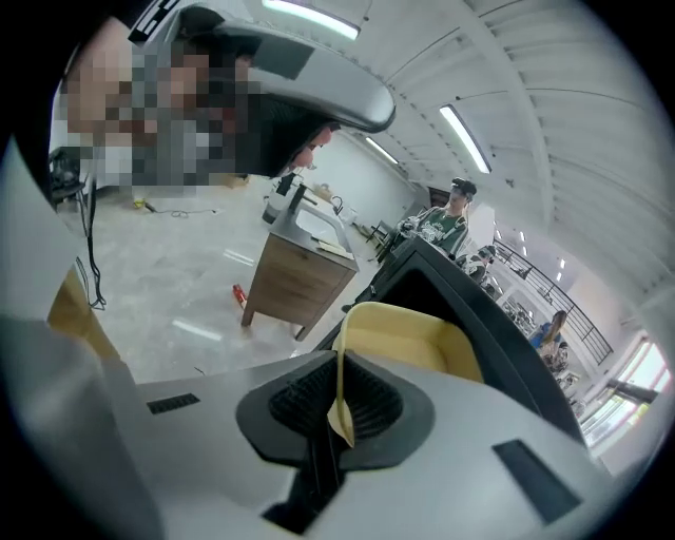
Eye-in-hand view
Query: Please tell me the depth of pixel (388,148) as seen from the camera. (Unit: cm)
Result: approx. 433.0 cm
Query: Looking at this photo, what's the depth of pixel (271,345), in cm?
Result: approx. 110.7 cm
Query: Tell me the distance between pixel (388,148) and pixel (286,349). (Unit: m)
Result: approx. 5.934 m
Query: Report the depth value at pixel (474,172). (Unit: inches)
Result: approx. 102.6 in
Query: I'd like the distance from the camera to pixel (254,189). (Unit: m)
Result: approx. 3.458 m
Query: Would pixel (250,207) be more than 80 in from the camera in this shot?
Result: yep
